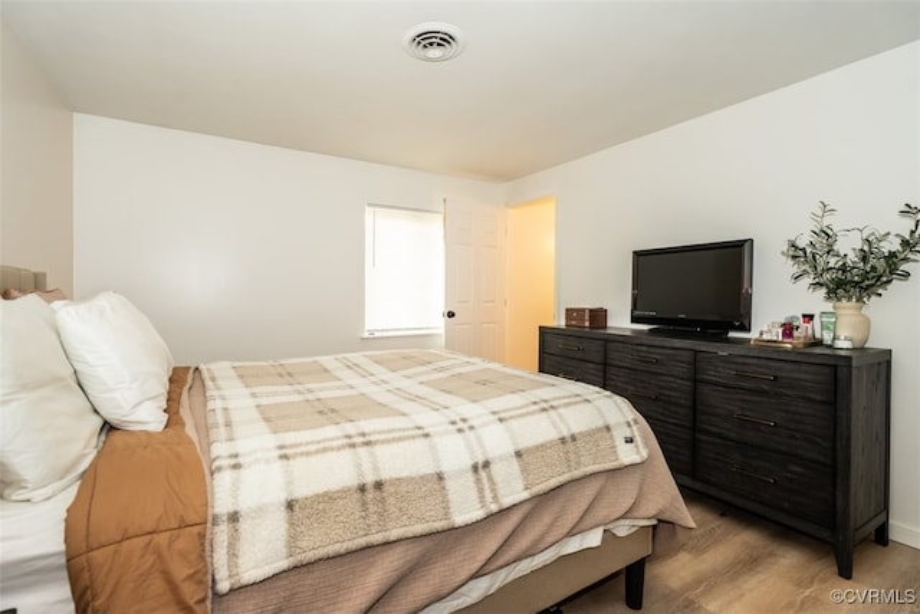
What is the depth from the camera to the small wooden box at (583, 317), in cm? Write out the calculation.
Edges: (564, 317), (607, 317)
Actual span across the line of sight ≈ 35.2 cm
Apparent span = 607 − 564 = 43 px
Focal length ≈ 440 px
Distance = focal length × actual span ÷ apparent span = 440 × 35.2 ÷ 43 = 360.2 cm
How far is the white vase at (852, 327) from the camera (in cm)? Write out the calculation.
Edges: (853, 301), (853, 348)
Actual span across the line of sight ≈ 23.0 cm
Apparent span = 348 − 301 = 47 px
Distance = focal length × actual span ÷ apparent span = 440 × 23.0 ÷ 47 = 215.3 cm
